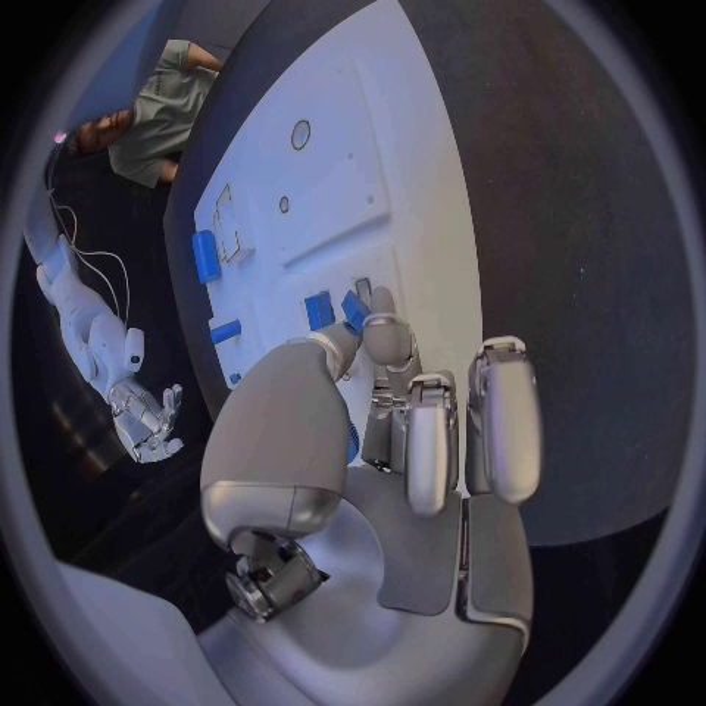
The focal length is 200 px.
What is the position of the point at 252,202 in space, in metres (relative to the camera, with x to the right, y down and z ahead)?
(-0.112, -0.135, 0.181)

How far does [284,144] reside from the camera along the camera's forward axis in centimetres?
13.8

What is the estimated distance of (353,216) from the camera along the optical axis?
128 mm

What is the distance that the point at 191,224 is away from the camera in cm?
28.6

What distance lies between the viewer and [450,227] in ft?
0.349

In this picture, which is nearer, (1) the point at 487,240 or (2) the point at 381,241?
(1) the point at 487,240

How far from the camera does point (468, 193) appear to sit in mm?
96

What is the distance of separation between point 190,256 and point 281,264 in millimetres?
317

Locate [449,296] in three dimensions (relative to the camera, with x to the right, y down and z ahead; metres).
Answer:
(0.061, -0.031, 0.120)

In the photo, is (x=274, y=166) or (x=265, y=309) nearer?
(x=274, y=166)

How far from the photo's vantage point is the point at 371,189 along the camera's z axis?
4.62 inches

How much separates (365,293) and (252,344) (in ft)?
0.547

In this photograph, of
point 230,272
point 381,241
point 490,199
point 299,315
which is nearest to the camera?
point 490,199

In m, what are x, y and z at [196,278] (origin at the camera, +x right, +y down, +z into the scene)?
(-0.312, -0.122, 0.317)

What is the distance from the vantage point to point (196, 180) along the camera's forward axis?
242mm

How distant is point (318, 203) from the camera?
0.138 meters

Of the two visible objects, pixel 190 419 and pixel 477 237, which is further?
pixel 190 419

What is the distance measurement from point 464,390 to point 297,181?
18.7cm

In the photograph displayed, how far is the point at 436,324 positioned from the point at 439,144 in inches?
3.74

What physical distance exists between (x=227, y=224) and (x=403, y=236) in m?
0.201

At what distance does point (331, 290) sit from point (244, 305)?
0.442 feet

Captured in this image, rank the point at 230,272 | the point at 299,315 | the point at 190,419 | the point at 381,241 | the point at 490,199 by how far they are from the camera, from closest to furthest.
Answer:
the point at 490,199 < the point at 381,241 < the point at 299,315 < the point at 230,272 < the point at 190,419

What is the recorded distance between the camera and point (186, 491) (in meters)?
0.580
